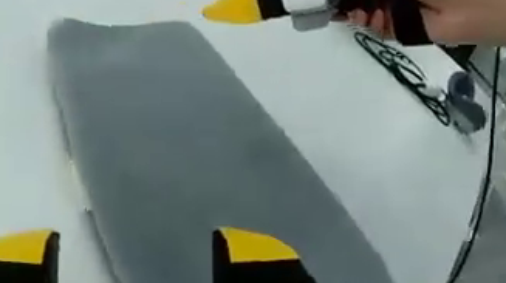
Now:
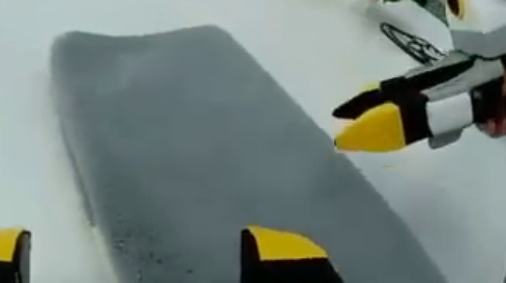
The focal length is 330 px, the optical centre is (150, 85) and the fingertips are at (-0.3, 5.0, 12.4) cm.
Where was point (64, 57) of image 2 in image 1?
[60, 45]
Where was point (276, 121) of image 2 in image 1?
[234, 113]
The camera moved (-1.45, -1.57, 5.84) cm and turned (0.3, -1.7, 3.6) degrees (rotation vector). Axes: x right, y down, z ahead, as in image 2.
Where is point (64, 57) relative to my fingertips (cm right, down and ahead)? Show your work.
In image 1: (60, 45)
Lens distortion: too large to triangulate
Depth ≈ 25.8 cm
Right of the camera ≈ -6.9 cm
Down from the camera ≈ -2.2 cm
From the fingertips = (right, down, depth) - fingertips = (-6.9, -2.2, 25.8) - (-0.3, 5.0, 12.4) = (-6.6, -7.2, 13.4) cm
Is that point where the fingertips would close? no
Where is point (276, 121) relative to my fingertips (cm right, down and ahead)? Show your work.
In image 1: (234, 113)
Lens distortion: too large to triangulate
Depth ≈ 24.8 cm
Right of the camera ≈ 10.0 cm
Down from the camera ≈ 2.8 cm
From the fingertips = (right, down, depth) - fingertips = (10.0, 2.8, 24.8) - (-0.3, 5.0, 12.4) = (10.3, -2.2, 12.4) cm
Is that point where the fingertips would close? no
